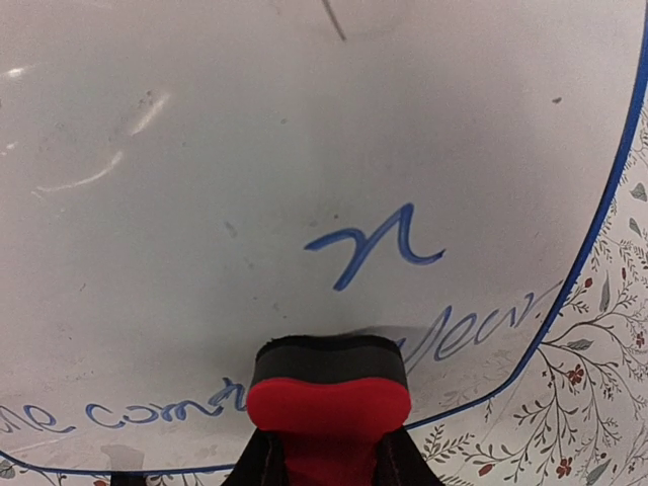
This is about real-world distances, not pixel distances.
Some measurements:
Q: Between pixel (620, 153) and pixel (380, 449), what's the distance? Round it.
A: 4 inches
Q: How far does pixel (568, 322) lie from the point of view of this shot? Round it.
A: 8 inches
Q: What depth does the camera see pixel (420, 438) at? Round it.
A: 7 inches
Q: What depth would a depth sensor at the camera report for pixel (477, 22)? Round it.
A: 2 inches
Q: Compare the depth of pixel (380, 449) and pixel (311, 14). Which is farther?
A: pixel (380, 449)
Q: Is distance camera to pixel (404, 313) smaller than 2 inches? Answer yes or no.
A: no
